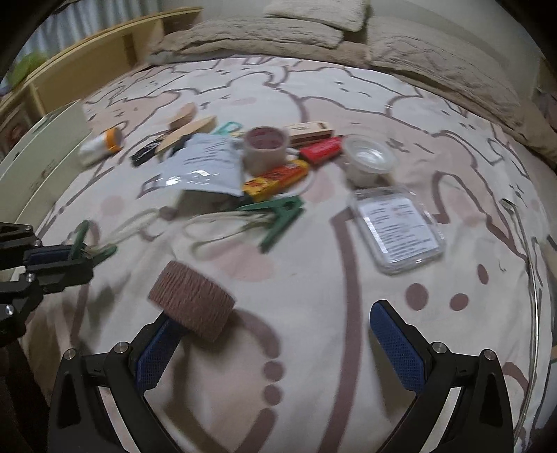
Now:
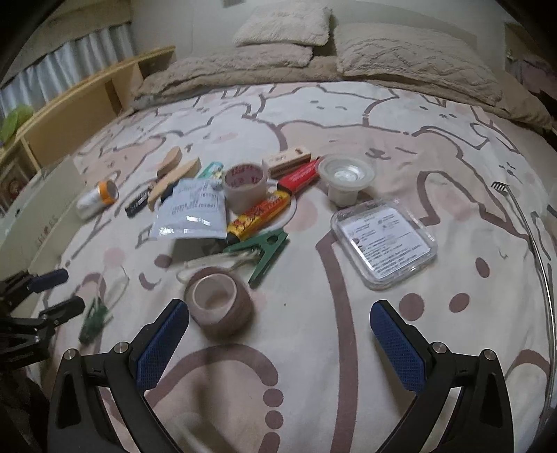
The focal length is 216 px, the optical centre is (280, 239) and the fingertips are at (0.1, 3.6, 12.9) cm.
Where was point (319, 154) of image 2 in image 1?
[341, 133]
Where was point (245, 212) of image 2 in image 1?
[262, 174]
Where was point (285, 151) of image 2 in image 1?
[307, 123]
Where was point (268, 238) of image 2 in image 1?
[284, 204]
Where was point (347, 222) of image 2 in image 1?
[364, 202]
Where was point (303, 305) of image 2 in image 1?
[312, 278]
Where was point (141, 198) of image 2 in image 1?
[149, 148]
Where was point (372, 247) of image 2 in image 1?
[386, 231]
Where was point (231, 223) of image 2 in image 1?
[246, 183]
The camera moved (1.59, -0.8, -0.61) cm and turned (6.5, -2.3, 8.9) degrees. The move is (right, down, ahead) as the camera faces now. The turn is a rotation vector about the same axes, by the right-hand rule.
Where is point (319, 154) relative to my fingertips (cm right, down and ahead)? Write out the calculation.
Match in image 1: (341, 133)
Lens distortion: too large to triangulate
Depth by eye ≈ 25.8 cm
Right of the camera ≈ 5.0 cm
Down from the camera ≈ -10.9 cm
Offset = (right, down, depth) − fingertips = (5.0, -10.9, 25.8) − (0.1, 3.6, 12.9) = (4.9, -14.5, 12.9) cm
Between the fingers? no
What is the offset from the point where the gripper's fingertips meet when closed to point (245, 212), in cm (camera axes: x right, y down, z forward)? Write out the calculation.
Match in image 1: (262, 174)
Lens distortion: small
With the camera's turn undone = (262, 174) rotated by (-6.5, 2.3, -8.9) degrees = (263, 203)
Disparity in x = 263 − 245 = 18 px
Pixels from centre = 263 − 280 = -17 px
Depth = (focal length × move right − pixels from centre × move ahead) ÷ disparity = (216 × 1.59 − (-17) × (-0.61)) ÷ 18 = (343.44 − 10.37) ÷ 18 = 333.07 ÷ 18 = 18.5 cm
Right of the camera = (x − centre x) × depth ÷ focal length = (245 − 280) × 18.5 ÷ 216 = -3.0 cm
Down from the camera = (y − centre y) × depth ÷ focal length = (212 − 239) × 18.5 ÷ 216 = -2.3 cm
Offset = (right, down, depth) − fingertips = (-3.0, -2.3, 18.5) − (0.1, 3.6, 12.9) = (-3.1, -5.9, 5.6) cm
Between the fingers? no
